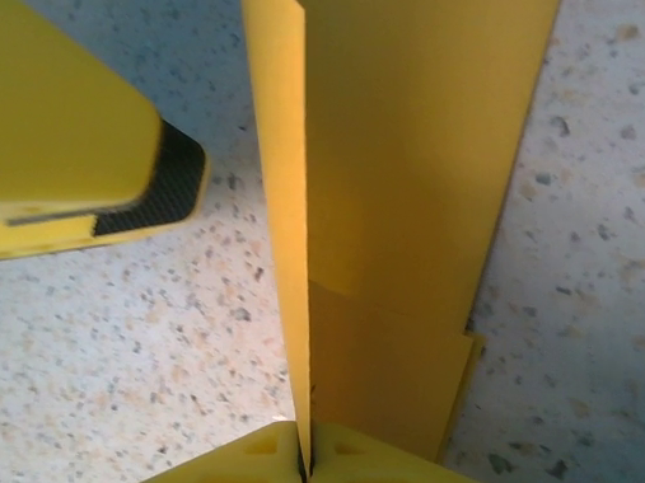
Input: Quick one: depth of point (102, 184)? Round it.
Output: Maybe 7 cm.
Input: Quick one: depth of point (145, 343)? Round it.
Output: Maybe 15 cm.
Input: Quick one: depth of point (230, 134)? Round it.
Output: Maybe 15 cm.
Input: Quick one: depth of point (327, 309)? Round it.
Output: Maybe 11 cm.
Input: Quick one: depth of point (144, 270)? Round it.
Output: Maybe 16 cm.
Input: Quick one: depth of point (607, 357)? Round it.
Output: Maybe 9 cm.
